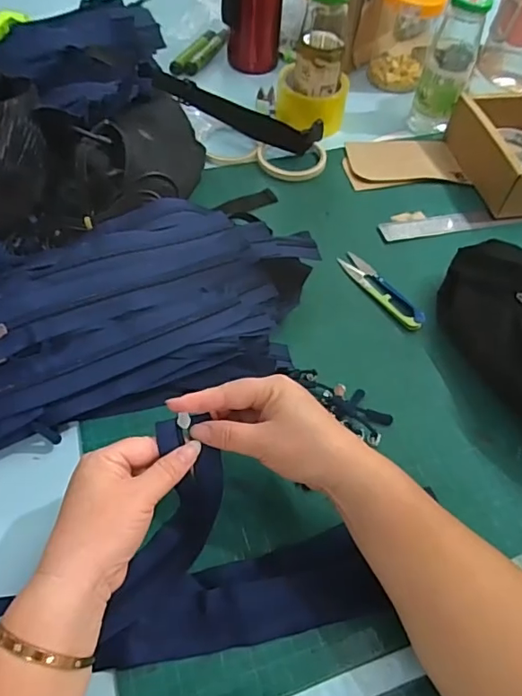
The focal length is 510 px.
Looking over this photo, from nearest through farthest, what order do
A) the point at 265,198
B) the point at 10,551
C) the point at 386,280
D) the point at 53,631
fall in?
the point at 53,631 < the point at 10,551 < the point at 386,280 < the point at 265,198

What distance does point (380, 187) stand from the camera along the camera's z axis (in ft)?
2.127

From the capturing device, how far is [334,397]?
0.464 m

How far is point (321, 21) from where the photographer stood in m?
0.636

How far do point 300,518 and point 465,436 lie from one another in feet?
0.562

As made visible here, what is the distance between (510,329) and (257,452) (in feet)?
0.878

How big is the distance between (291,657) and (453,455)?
214 mm

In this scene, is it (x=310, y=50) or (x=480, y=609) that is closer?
(x=480, y=609)

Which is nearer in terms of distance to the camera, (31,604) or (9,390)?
(31,604)

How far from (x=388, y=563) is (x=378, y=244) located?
0.365 metres

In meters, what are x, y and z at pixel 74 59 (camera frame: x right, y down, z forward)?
(-0.234, -0.362, 0.654)

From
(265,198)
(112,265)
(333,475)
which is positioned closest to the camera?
(333,475)

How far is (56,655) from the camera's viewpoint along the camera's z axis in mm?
289

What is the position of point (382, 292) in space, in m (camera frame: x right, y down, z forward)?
(0.130, -0.059, 0.547)

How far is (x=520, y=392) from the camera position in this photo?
0.450 metres

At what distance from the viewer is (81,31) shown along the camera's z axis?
2.487 ft

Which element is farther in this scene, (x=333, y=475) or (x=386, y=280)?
(x=386, y=280)

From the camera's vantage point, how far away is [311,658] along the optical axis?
1.155ft

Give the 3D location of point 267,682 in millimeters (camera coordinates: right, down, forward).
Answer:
(5, 227, 343)

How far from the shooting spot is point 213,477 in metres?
0.383

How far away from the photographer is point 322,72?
0.653 meters

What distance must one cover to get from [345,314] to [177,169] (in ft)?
0.790

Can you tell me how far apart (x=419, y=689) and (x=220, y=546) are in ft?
0.549
